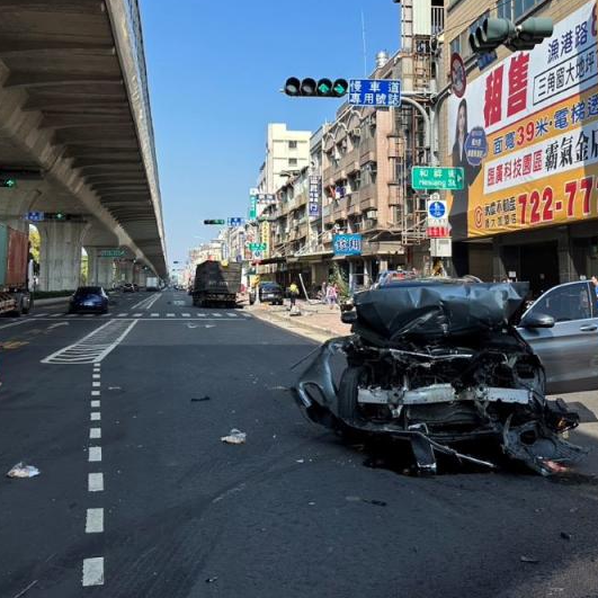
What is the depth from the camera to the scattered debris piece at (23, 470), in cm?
628.9
